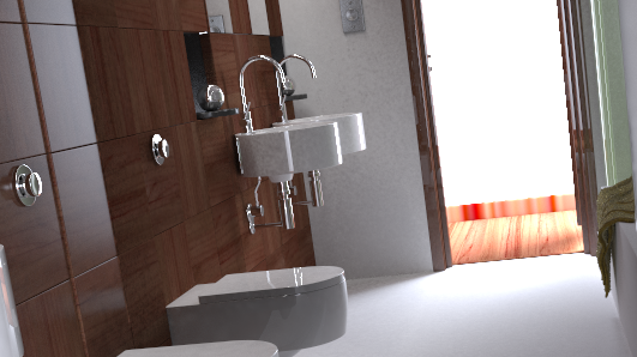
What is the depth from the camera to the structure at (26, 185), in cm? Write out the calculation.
Opposite edges: (26, 164), (26, 206)
Physical span across the line of sight ≈ 9.8 cm
Apparent span = 206 - 164 = 42 px
Focal length ≈ 1060 px
Distance from the camera = focal length · physical span / apparent span = 1060 · 9.8 / 42 = 247.3 cm
